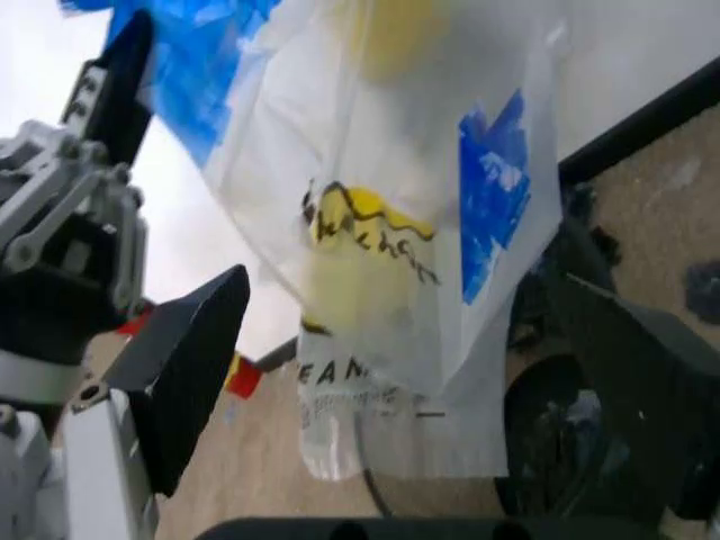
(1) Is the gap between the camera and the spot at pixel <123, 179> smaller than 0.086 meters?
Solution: Nope
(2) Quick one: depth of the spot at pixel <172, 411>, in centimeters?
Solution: 7.9 centimeters.
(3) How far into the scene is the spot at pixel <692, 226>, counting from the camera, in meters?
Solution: About 0.429 meters from the camera.
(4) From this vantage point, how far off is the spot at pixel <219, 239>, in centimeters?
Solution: Maybe 69.8 centimeters.
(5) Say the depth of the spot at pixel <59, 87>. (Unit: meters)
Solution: Around 0.525 meters.
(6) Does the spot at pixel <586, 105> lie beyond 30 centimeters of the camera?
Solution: Yep
